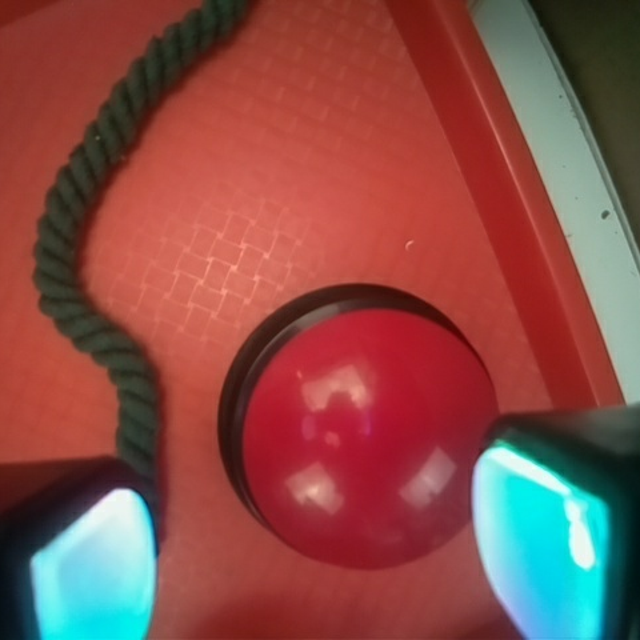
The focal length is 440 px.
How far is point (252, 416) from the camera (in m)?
0.113
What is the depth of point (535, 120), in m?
0.162
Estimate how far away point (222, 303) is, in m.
0.144
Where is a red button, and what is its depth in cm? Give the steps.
Pixel: (362, 448)
Opposite edges: (330, 563), (398, 310)
Size in pixels = √((398 − 330)² + (563 − 310)²) = 262 px
Actual size ≈ 7.0 cm
Distance from the camera = focal length × actual size ÷ size in pixels = 440 × 7.0 ÷ 262 = 11.8 cm
